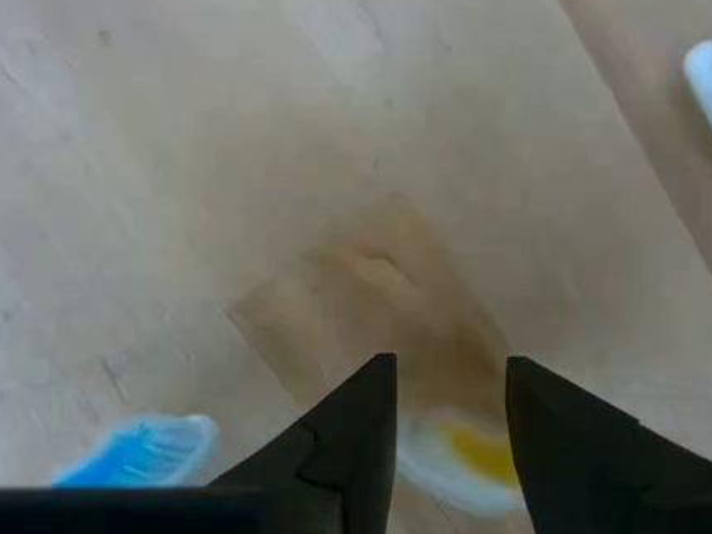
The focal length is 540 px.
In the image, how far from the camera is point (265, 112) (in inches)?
4.05

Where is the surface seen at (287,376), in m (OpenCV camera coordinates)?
(-0.014, 0.023, 0.113)

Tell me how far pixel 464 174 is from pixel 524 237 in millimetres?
18

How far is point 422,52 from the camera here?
10.0 cm

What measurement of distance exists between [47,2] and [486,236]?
9.0cm

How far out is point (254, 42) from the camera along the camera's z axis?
0.10 metres

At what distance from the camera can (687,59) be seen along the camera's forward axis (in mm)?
93

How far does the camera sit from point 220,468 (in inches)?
4.60

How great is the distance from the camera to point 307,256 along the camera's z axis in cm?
10.8

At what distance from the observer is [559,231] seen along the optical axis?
10.6cm

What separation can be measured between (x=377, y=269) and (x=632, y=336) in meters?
0.06

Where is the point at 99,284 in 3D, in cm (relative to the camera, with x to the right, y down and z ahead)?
(-5.0, 0.3, 11.0)

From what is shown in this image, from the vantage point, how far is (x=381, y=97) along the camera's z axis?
102 mm

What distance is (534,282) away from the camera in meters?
0.11

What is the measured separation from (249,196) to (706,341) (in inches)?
3.94

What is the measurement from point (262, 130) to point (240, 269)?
2.7 cm

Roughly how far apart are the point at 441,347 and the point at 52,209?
0.262 ft

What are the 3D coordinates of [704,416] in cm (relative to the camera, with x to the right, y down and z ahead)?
(7.8, 3.3, 11.2)
